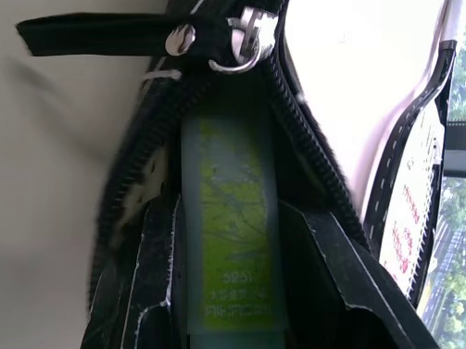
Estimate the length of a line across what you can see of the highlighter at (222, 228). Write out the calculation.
True size: about 1.9 cm
Edge pixels: (186, 229), (278, 227)
Apparent size = sqrt((278 - 186)^2 + (229 - 227)^2) = 92 px
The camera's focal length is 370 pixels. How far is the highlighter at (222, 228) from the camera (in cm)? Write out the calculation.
Distance = focal length * true size / apparent size = 370 * 1.9 / 92 = 7.6 cm
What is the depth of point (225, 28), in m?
0.068
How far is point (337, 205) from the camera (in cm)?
7.4
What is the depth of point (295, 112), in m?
0.070
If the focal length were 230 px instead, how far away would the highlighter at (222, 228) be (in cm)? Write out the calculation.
Distance = focal length * true size / apparent size = 230 * 1.9 / 92 = 4.8 cm
